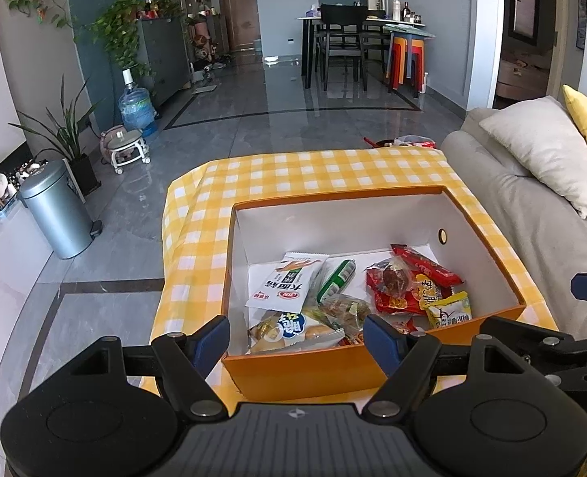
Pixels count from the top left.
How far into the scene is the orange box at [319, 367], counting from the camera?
23.9 cm from the camera.

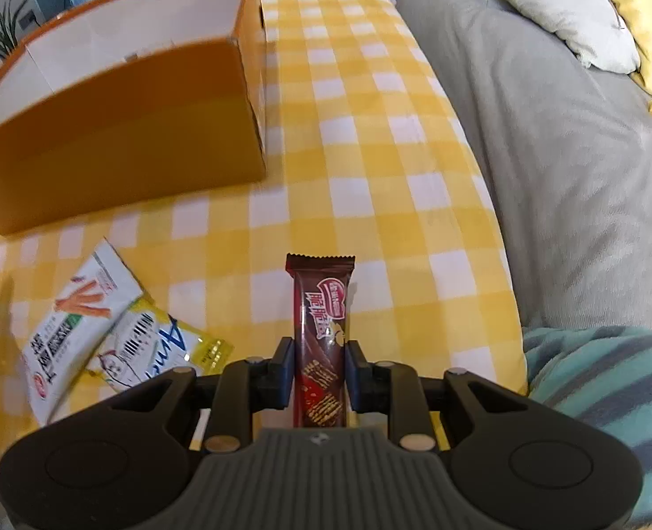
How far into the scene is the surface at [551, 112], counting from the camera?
32.0 cm from the camera.

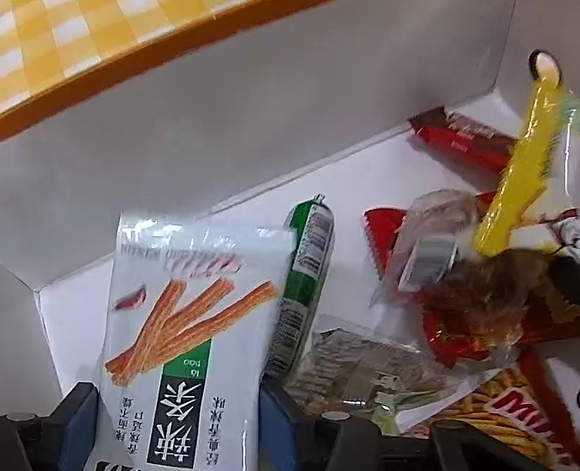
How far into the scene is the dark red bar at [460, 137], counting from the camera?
25.5 cm from the camera.

